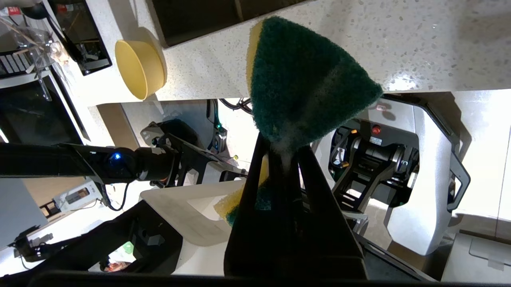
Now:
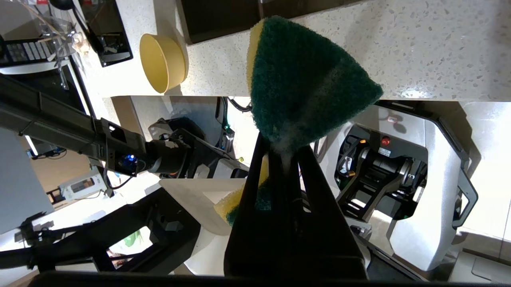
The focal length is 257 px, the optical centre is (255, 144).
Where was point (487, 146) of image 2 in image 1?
[477, 128]
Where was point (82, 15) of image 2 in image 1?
[57, 23]
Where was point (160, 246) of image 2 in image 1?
[142, 263]
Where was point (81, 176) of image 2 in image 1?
[76, 186]
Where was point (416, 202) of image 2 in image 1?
[410, 188]
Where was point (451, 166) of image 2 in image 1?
[442, 151]
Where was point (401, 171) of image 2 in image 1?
[393, 159]
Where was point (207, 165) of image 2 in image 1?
[196, 169]
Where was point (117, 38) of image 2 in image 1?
[97, 45]
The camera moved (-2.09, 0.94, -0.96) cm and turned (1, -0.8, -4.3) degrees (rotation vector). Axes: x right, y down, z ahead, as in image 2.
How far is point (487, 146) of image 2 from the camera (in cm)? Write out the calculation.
In image 1: (477, 128)
Lens distortion: small
Corrected for the turn = (477, 128) rotated by (-1, 0.8, 4.3) degrees = (484, 149)
Disparity in x = 484 - 487 = -3 px, too small to triangulate
Depth ~ 90.6 cm
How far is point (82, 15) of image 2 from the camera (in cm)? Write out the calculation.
In image 1: (57, 23)
Lens distortion: small
Corrected for the turn = (57, 23) rotated by (-1, 0.8, 4.3) degrees = (74, 16)
Disparity in x = 74 - 82 = -8 px, too small to triangulate
Depth ~ 88.8 cm
